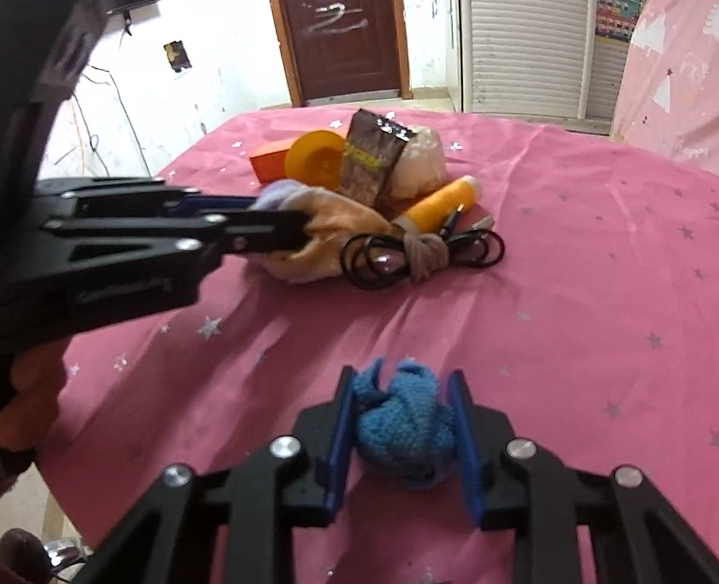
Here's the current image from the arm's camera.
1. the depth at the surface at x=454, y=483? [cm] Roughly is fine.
10 centimetres
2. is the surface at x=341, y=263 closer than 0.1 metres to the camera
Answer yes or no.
no
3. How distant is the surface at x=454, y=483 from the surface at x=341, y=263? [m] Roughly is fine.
0.10 metres
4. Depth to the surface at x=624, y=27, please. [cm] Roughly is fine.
120 centimetres
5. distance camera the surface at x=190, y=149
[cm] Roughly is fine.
34 centimetres
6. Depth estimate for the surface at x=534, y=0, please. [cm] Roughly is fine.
124 centimetres
